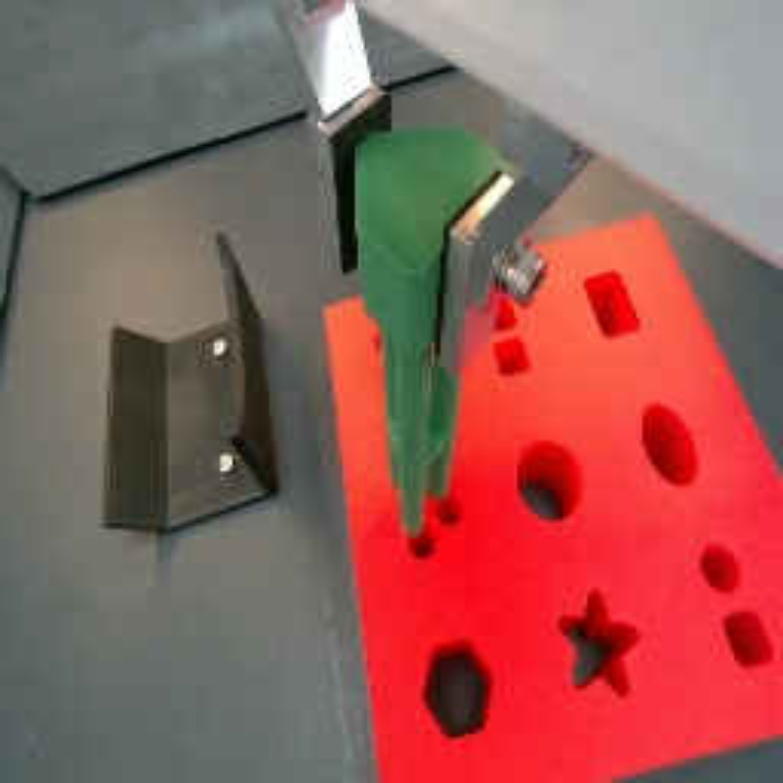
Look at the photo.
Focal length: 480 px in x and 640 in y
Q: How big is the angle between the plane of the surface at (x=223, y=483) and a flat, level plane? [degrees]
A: 1°
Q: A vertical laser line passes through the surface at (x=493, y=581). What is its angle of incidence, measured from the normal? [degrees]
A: 1°
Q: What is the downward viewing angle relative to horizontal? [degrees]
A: 61°
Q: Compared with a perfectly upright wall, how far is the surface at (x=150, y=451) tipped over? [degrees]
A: 37°
